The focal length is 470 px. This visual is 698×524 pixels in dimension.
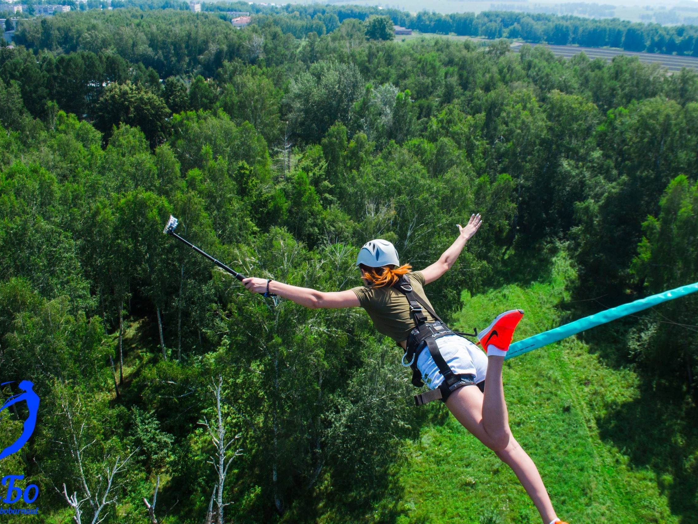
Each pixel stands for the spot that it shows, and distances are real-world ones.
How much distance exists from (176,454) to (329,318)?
31.9ft

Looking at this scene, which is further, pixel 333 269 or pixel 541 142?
pixel 541 142

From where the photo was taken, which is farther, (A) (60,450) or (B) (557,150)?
(B) (557,150)

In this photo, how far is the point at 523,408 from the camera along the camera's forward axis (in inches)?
1088

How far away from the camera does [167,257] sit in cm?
2700

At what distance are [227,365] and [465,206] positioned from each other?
20.6 metres

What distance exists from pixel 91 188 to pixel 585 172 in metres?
42.1

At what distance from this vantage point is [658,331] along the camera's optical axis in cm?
2881

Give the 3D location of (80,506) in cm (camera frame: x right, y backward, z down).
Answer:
(-966, -1697, 878)

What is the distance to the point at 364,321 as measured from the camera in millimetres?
22000

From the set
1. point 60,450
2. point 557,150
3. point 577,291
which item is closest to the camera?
point 60,450

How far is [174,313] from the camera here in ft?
95.5

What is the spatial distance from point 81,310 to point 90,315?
650cm

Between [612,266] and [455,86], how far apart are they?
118ft

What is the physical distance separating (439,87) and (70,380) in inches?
2241

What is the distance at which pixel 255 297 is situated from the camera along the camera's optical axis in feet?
60.3

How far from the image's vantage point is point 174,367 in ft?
72.5

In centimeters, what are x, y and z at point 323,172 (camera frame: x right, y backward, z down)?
(-213, -4016, -763)

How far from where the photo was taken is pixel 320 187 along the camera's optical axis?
3900 cm

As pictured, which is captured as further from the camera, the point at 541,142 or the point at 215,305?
the point at 541,142

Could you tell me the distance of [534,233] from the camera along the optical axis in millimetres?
47275

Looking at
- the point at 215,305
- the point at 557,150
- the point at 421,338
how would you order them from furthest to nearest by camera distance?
the point at 557,150 > the point at 215,305 > the point at 421,338

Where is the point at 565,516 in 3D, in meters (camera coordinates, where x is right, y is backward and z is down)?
(9.95, -21.75, 11.71)
